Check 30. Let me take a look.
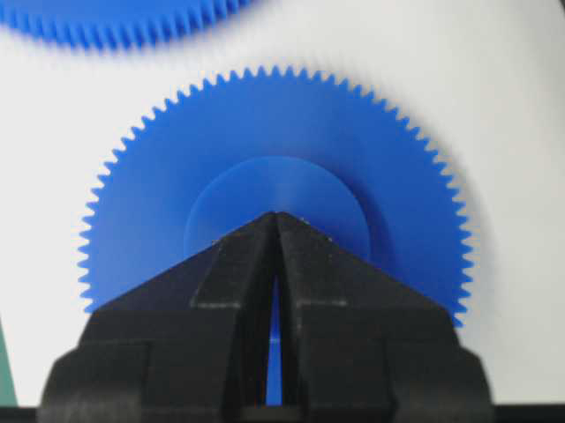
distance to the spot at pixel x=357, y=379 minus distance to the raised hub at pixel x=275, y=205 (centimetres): -9.8
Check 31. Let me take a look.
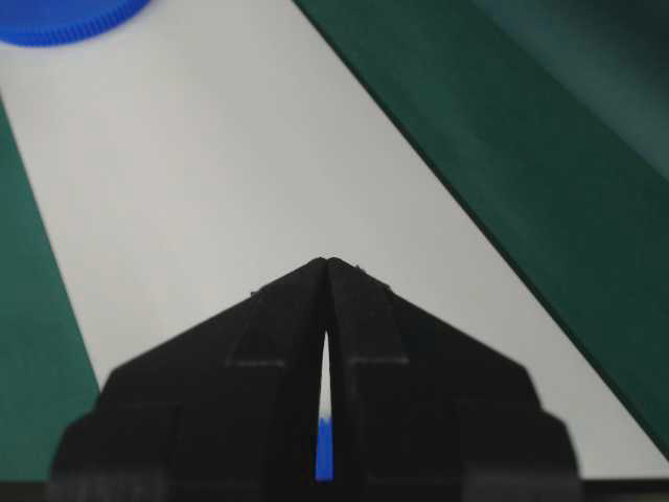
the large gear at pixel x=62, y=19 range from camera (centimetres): 53.6
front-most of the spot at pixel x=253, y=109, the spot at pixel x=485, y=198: spot at pixel x=485, y=198
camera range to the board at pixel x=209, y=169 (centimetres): 44.2
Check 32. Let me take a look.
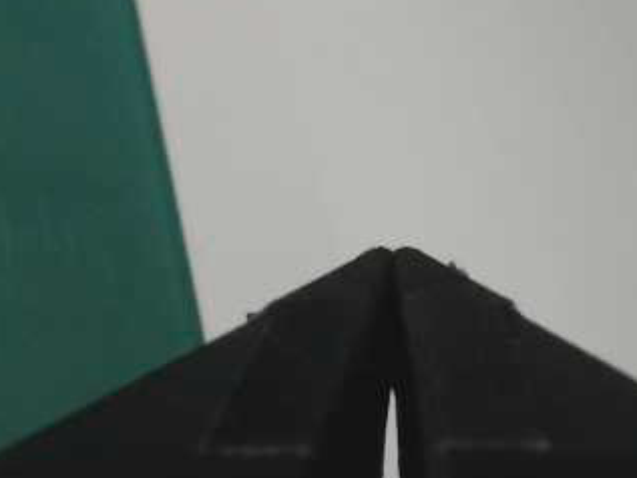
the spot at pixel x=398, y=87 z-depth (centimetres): 37.3
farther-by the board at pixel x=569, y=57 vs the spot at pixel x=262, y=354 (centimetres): 25.9
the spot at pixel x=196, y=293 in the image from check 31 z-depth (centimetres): 39.2
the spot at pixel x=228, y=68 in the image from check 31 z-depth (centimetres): 49.3
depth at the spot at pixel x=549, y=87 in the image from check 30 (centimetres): 19.7
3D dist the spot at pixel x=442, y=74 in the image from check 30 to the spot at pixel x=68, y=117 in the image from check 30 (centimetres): 13.4
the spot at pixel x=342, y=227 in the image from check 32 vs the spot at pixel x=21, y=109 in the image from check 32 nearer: spot at pixel x=342, y=227 in the image from check 32
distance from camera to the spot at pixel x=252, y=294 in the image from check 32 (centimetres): 34.4
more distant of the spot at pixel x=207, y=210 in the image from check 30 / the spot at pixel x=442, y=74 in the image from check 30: spot at pixel x=442, y=74 in the image from check 30
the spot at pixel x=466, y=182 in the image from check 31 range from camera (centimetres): 41.3
